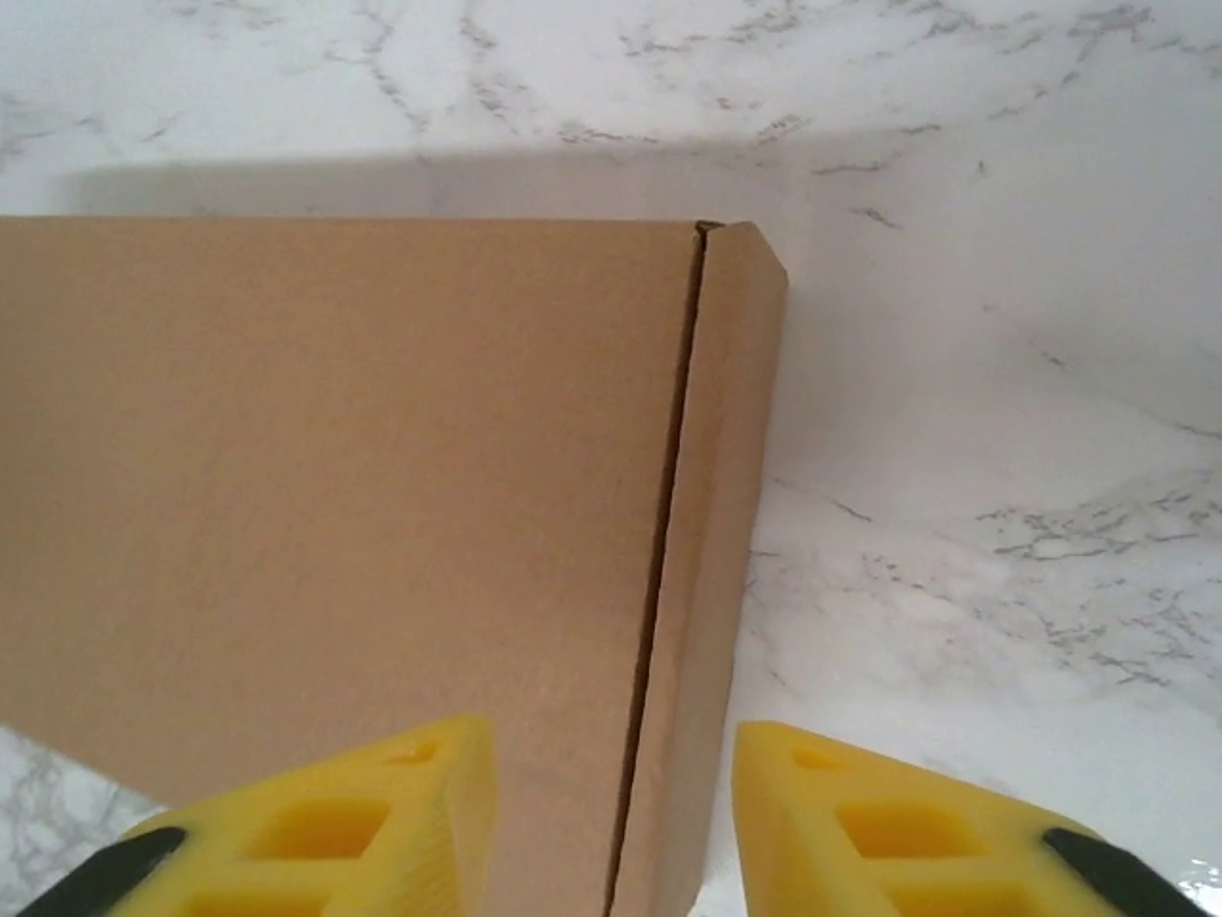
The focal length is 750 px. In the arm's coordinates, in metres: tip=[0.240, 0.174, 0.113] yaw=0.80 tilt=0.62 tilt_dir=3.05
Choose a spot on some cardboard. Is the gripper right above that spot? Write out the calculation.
Cardboard: at (350, 482)
Spot straight below the gripper: (788, 623)
Offset right in the image ≈ -0.089 m
Offset up in the image ≈ 0.036 m
Image right, in the arm's axes = (cos(yaw), sin(yaw)) = (cos(0.80), sin(0.80)) = (0.697, 0.717)
Image up, in the arm's axes = (-sin(yaw), cos(yaw)) = (-0.717, 0.697)
Move = offset right · image right + offset up · image up = -0.089 · (0.697, 0.717) + 0.036 · (-0.717, 0.697) = (-0.088, -0.039) m
Goal = tip + move = (0.240, 0.174) + (-0.088, -0.039) = (0.152, 0.135) m
Length of the move = √((-0.088)² + (-0.039)²) = 0.096 m
Lined up (within 0.02 m)? 0.096 ≥ 0.02, so no
